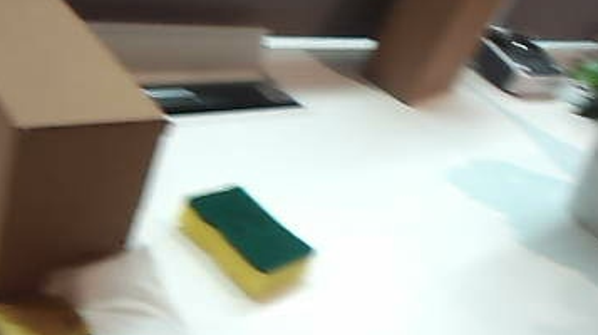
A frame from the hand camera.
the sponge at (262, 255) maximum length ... 0.109 metres
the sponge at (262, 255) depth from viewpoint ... 0.615 metres
